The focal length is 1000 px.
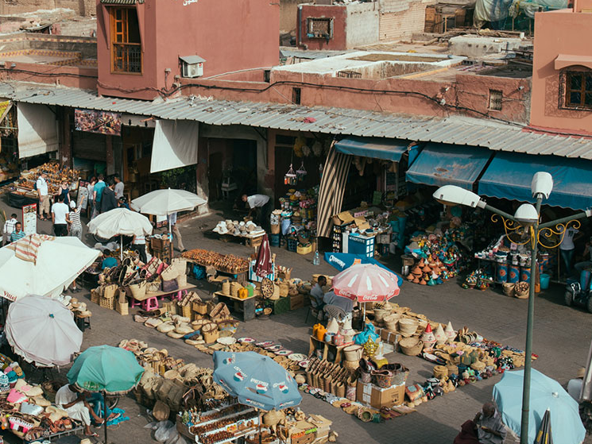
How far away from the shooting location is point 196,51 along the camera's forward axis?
26.6 metres

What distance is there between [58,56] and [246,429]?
2143 cm

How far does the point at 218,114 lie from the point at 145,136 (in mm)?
4051

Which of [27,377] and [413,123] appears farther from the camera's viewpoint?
[413,123]

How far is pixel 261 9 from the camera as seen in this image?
28.7 meters

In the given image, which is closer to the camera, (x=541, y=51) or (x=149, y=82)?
(x=541, y=51)

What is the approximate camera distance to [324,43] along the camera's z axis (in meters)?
34.2

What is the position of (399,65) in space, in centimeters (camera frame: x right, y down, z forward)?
(276, -424, 2754)

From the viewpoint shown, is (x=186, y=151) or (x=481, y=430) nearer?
(x=481, y=430)

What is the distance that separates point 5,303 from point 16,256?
1162 mm

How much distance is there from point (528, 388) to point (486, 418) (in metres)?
2.03

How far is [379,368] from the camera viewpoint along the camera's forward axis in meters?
16.2

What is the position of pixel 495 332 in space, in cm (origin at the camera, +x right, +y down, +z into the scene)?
(355, 197, 1889)

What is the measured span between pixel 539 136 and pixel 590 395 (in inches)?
290

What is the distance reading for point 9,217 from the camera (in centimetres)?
2586

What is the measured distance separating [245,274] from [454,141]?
16.5 feet

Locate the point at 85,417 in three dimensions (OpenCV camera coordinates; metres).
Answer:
(-2.99, 2.79, 14.20)

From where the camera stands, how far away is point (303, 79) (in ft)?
79.4

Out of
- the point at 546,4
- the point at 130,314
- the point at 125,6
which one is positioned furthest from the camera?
the point at 546,4

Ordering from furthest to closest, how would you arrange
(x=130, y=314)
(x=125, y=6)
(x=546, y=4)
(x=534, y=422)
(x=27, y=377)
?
(x=546, y=4) > (x=125, y=6) > (x=130, y=314) > (x=27, y=377) > (x=534, y=422)

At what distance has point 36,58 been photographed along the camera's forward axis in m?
32.3

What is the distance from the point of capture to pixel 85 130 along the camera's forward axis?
1051 inches

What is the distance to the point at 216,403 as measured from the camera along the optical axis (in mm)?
14950
